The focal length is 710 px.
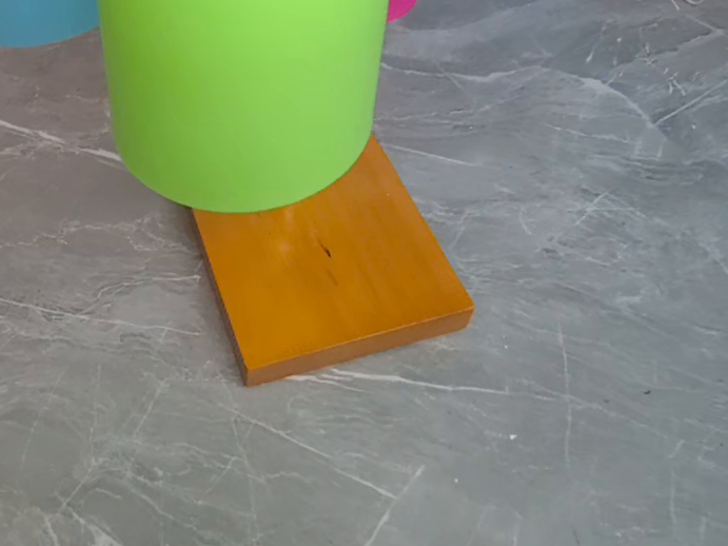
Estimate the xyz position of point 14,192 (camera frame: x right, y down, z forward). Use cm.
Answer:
(-22.5, -5.0, 41.9)

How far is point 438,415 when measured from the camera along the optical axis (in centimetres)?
37.7

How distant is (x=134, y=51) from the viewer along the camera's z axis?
17.4cm

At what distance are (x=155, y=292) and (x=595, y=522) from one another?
235 millimetres

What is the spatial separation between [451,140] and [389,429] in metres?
0.196

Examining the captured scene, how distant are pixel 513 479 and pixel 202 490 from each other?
144 mm

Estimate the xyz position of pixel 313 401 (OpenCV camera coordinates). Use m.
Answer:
(-0.028, 0.061, 0.369)

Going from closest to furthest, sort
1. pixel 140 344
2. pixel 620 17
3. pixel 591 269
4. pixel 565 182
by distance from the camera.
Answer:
pixel 140 344
pixel 591 269
pixel 565 182
pixel 620 17

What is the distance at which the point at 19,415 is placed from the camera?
33.7 centimetres

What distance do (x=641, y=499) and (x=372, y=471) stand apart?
116 millimetres

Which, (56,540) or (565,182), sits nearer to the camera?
(56,540)

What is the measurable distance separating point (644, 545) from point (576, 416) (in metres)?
0.058

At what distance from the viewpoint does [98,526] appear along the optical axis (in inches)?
12.37

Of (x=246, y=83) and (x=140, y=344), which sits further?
(x=140, y=344)

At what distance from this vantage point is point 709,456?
38.8cm

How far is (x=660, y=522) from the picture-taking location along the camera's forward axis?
1.201ft

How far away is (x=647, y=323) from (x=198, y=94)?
1.026ft

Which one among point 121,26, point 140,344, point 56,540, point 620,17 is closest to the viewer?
point 121,26

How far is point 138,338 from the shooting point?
373mm

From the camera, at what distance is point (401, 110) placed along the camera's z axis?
49.8cm

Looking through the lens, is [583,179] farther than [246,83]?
Yes

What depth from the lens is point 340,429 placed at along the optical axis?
14.30 inches

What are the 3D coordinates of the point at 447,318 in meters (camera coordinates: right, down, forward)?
(0.036, 0.022, 0.388)
